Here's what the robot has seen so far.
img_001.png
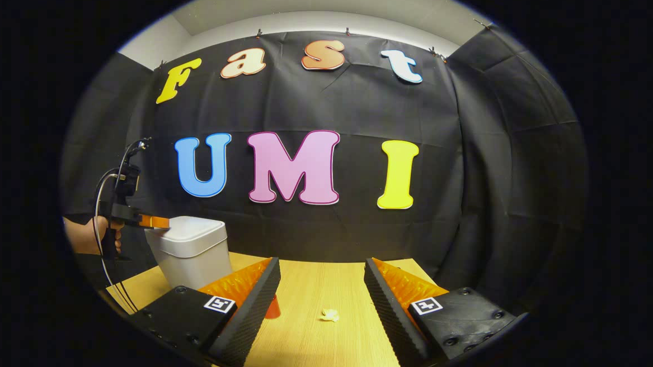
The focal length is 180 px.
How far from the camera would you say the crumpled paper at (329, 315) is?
about 364 mm

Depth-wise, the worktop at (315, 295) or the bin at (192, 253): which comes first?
the bin

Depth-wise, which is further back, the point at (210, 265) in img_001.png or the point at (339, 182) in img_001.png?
the point at (339, 182) in img_001.png

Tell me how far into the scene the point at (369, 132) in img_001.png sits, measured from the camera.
about 645 mm

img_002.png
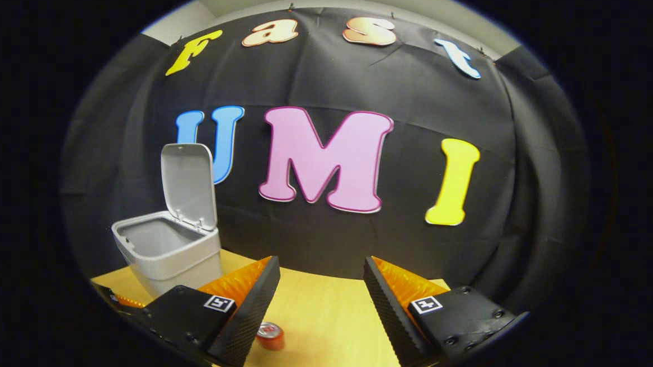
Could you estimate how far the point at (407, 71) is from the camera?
about 430 mm

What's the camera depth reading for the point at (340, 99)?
about 445 mm

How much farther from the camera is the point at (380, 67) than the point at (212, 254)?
about 183 mm

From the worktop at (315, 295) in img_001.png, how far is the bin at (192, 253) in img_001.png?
about 402 mm

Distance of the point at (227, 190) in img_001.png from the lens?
about 649 mm

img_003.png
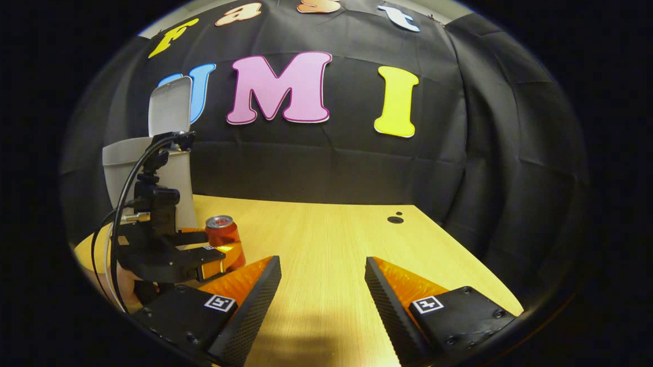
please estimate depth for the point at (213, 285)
about 80 mm

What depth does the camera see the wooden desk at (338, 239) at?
about 411 mm

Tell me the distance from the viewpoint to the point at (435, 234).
about 436 mm

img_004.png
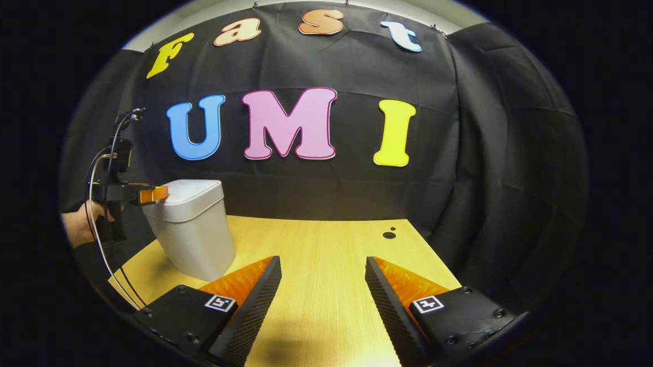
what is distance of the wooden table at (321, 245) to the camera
about 591 mm

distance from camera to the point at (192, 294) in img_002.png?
about 55 mm

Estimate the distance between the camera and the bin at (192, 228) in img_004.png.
about 305 mm

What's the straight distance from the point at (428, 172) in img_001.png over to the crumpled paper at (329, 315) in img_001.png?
about 694 mm

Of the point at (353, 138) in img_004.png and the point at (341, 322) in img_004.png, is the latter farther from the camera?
nope

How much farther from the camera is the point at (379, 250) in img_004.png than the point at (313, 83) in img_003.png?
77 mm

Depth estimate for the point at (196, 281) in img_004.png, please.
about 325 mm

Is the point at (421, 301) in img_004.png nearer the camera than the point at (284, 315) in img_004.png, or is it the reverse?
the point at (421, 301) in img_004.png

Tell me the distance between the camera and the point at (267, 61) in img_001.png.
about 634 mm

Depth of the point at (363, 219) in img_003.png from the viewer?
about 537 mm

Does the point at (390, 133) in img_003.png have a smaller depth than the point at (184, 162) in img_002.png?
nope

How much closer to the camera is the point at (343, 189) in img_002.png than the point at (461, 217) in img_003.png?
147 mm

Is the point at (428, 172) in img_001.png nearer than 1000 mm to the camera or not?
yep

